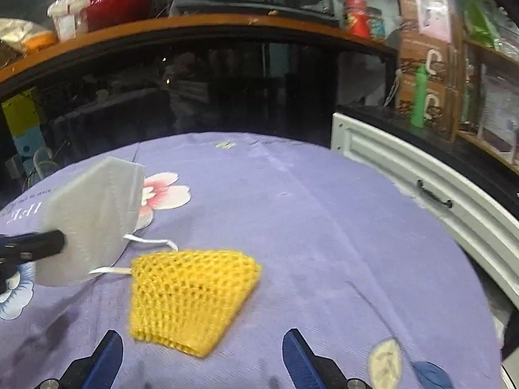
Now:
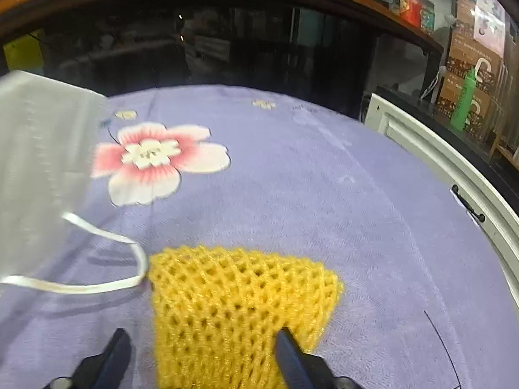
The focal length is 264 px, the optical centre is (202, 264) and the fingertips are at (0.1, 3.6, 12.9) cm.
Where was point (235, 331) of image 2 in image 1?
[181, 298]
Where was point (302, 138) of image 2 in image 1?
[251, 169]
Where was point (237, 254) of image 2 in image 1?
[184, 253]
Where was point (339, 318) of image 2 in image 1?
[262, 290]
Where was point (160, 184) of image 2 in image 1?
[139, 219]
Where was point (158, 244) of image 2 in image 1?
[136, 256]
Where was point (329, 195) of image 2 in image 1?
[266, 209]
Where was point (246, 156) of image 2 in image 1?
[204, 191]
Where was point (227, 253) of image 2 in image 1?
[178, 253]
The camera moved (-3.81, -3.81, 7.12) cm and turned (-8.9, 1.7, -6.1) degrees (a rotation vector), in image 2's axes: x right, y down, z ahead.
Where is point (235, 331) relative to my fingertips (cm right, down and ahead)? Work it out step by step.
Match in image 1: (181, 298)
Lens distortion: small
With the camera's turn undone = (181, 298) rotated by (8.9, -1.7, 6.1) degrees = (172, 254)
Parallax in y = 254 - 331 = -77 px
Pixels from centre = 254 - 264 = -10 px
Depth = (focal length × move down - pixels from centre × move ahead) / parallax = (264 × (-3.81) - (-10) × 7.12) / (-77) = (-1005.84 - (-71.2)) / (-77) = -934.64 / (-77) = 12.1 cm
Right of the camera = (x - centre x) × depth / focal length = (235 - 202) × 12.1 / 264 = 1.5 cm
Down from the camera = (y - centre y) × depth / focal length = (331 - 264) × 12.1 / 264 = 3.1 cm
From the fingertips = (right, down, depth) - fingertips = (1.5, 3.1, 12.1) - (0.1, 3.6, 12.9) = (1.4, -0.5, -0.8) cm
Is that point where the fingertips would close? yes
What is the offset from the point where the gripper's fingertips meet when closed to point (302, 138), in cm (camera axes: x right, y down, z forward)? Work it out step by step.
Match in image 1: (251, 169)
Lens distortion: too large to triangulate
Depth ≈ 26.8 cm
Right of the camera ≈ 11.7 cm
Down from the camera ≈ -14.8 cm
From the fingertips = (right, down, depth) - fingertips = (11.7, -14.8, 26.8) - (0.1, 3.6, 12.9) = (11.6, -18.4, 13.9) cm
Is that point where the fingertips would close? no
